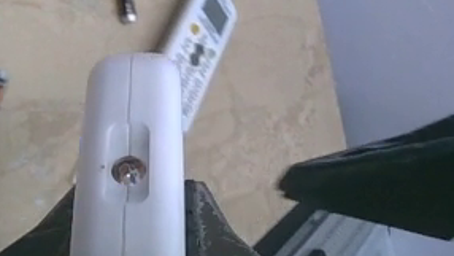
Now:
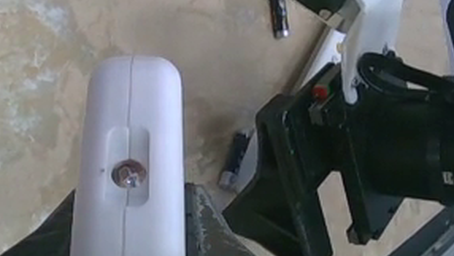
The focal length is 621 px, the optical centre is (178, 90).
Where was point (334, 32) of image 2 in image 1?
[190, 11]
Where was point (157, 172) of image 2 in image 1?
moved
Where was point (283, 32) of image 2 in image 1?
[129, 16]
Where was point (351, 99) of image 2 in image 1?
moved
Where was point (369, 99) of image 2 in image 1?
moved
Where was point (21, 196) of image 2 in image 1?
out of view
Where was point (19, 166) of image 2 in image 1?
out of view
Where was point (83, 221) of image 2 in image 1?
on the gripper
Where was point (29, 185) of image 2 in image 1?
out of view
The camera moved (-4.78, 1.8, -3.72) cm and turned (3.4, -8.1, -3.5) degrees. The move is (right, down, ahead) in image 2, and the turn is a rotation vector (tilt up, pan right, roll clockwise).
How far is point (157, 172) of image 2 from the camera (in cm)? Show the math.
Same point in image 1: it moved, so can't triangulate
Depth by eye ≈ 9.4 cm
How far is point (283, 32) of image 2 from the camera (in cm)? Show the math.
Same point in image 1: (129, 16)
Lens distortion: small
With the camera's turn undone = (129, 16) rotated by (-3.4, 8.1, 3.5) degrees = (220, 53)
Parallax in x = 220 - 283 = -63 px
Pixels from centre = 220 - 178 = 42 px
Depth = (focal length * move right - pixels from centre * move ahead) / parallax = (621 * (-4.78) - 42 * (-3.72)) / (-63) = (-2968.38 - (-156.24)) / (-63) = -2812.14 / (-63) = 44.6 cm
